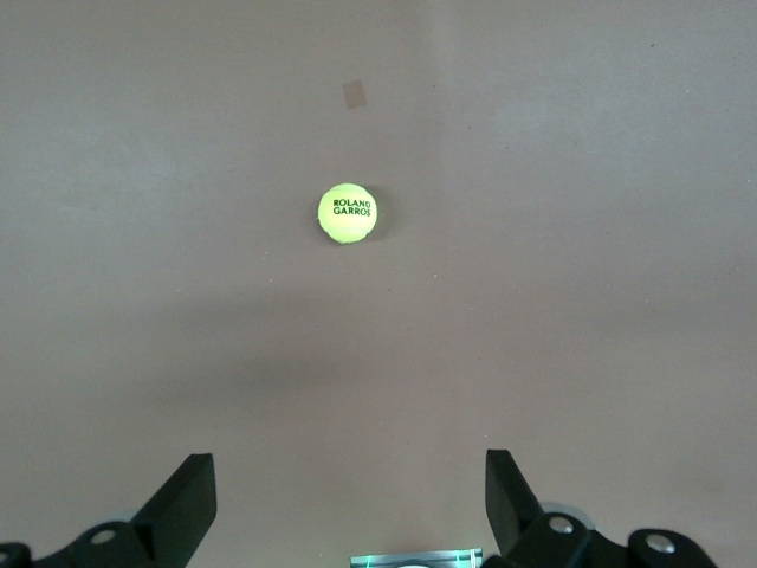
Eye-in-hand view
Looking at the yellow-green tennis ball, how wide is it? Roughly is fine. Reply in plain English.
About 7 centimeters, judging by the image.
